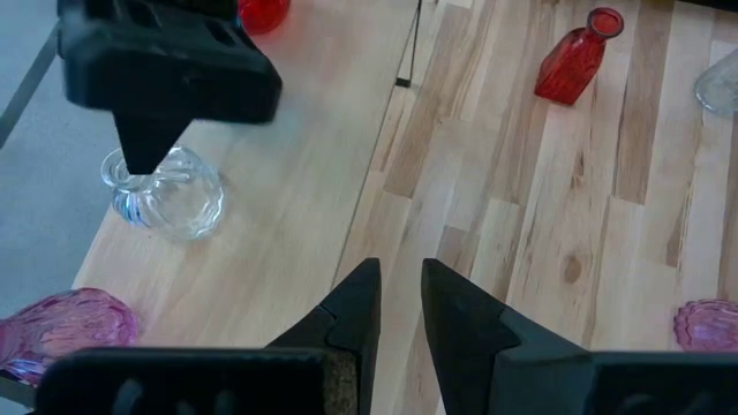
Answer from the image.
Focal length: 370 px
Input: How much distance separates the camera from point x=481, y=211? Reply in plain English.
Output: Seen from the camera, point x=481, y=211 lies at a depth of 17.5 inches.
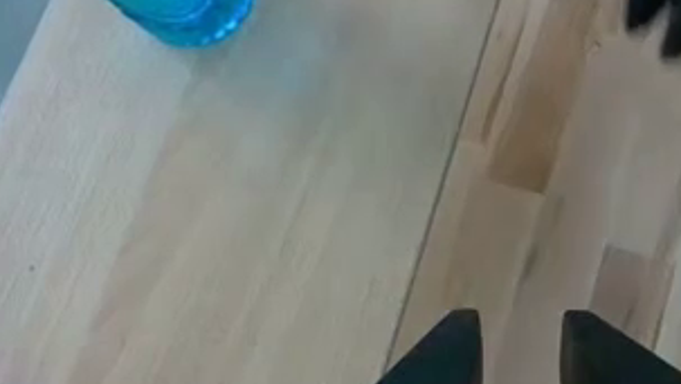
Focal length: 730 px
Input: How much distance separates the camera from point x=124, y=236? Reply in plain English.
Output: Seen from the camera, point x=124, y=236 lies at a depth of 12.5 inches.
